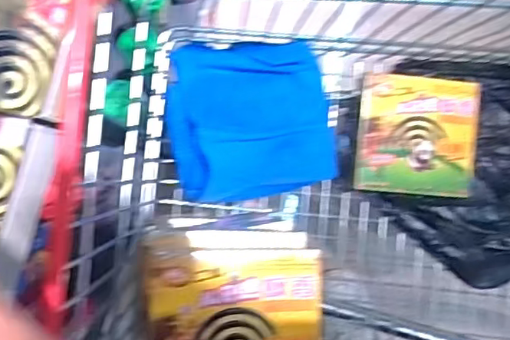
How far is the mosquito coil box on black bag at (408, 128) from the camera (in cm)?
68.1
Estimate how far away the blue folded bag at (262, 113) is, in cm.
65.0
